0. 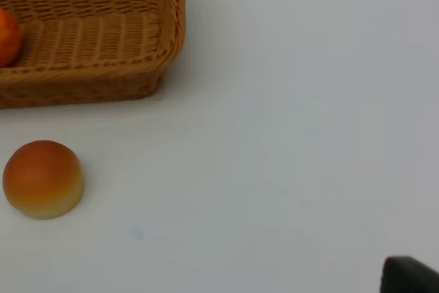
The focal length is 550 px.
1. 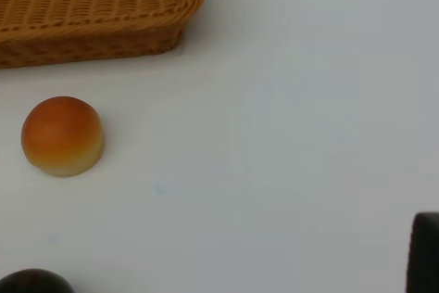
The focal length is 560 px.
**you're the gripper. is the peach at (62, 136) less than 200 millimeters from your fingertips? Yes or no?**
no

